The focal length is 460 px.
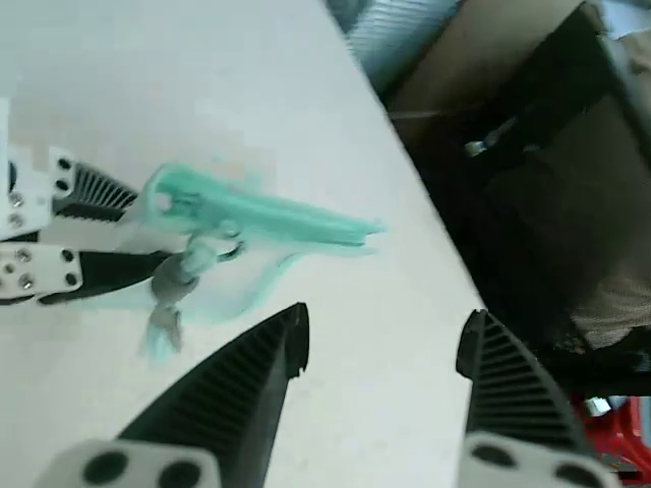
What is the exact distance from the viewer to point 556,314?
805 millimetres

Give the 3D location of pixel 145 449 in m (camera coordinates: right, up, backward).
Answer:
(-0.031, -0.034, -0.076)

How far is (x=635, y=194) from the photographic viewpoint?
66.9cm

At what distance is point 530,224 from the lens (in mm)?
825

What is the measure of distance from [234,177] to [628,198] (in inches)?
22.85

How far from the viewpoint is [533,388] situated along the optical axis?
95 mm

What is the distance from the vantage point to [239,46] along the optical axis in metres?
0.49

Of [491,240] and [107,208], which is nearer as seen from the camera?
[107,208]

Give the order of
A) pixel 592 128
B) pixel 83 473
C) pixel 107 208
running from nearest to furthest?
pixel 83 473 → pixel 107 208 → pixel 592 128

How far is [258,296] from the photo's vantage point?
1.314ft

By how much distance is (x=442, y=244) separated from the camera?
0.53m

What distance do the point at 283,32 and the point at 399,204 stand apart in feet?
0.79

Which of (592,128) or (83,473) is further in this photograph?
(592,128)

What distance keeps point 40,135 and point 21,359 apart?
0.17m

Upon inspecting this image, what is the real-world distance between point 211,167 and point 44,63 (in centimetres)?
15.4

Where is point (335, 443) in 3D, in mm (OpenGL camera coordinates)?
(0, -169, -389)

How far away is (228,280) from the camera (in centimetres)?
39.2

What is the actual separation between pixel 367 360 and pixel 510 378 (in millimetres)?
344

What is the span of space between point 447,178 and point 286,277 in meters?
0.65

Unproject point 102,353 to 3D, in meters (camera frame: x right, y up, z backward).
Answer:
(-0.166, -0.078, -0.329)

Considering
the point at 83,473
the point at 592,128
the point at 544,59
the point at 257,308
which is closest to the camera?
the point at 83,473

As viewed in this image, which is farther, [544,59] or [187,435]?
[544,59]

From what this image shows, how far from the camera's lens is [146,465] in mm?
73
